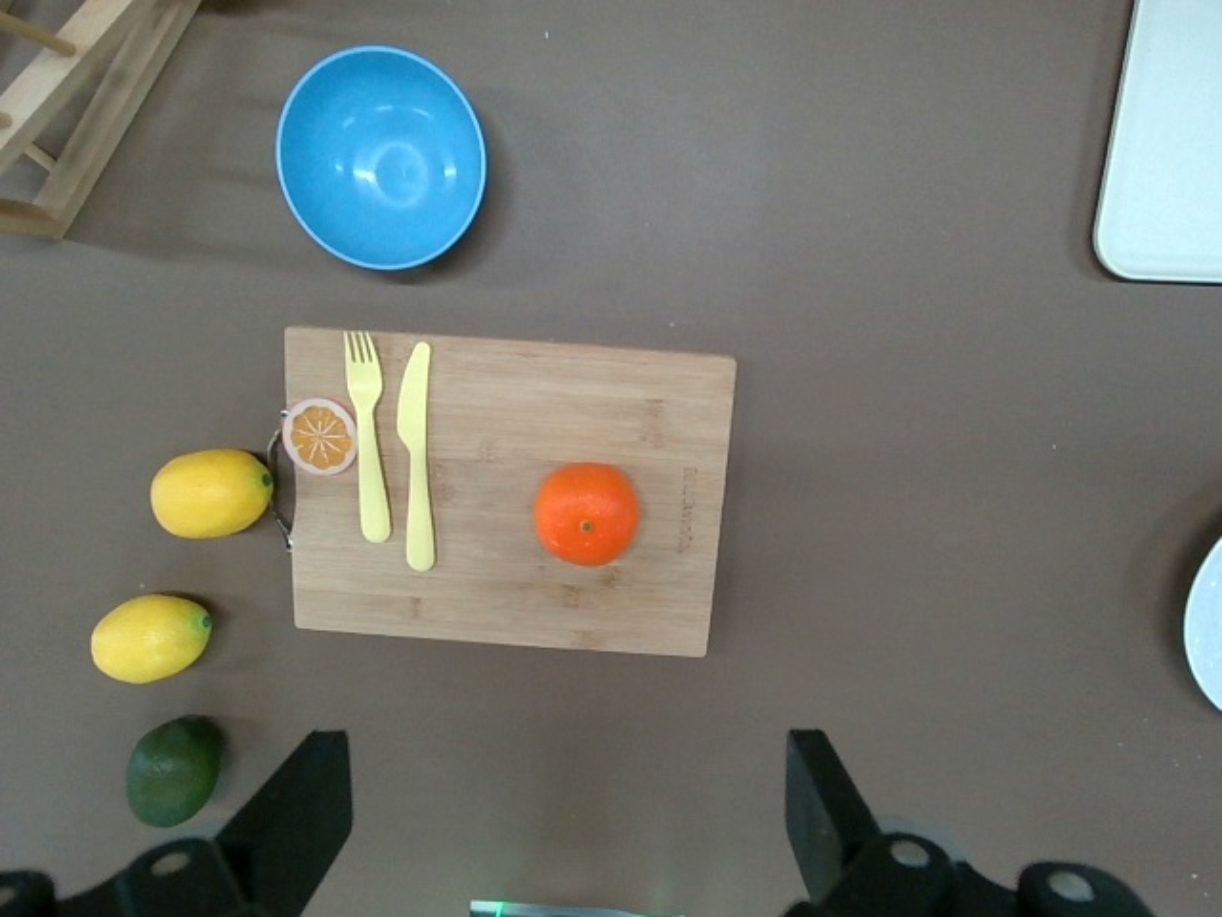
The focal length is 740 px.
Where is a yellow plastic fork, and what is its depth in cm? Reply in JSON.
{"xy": [363, 367], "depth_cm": 53.9}
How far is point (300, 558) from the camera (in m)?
0.58
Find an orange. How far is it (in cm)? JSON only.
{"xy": [587, 511], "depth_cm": 50.9}
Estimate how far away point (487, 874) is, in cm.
65.4
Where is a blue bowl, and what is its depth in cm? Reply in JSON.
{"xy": [379, 138], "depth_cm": 50.3}
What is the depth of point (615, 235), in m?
0.53
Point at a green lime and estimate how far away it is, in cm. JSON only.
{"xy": [176, 759], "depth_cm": 58.2}
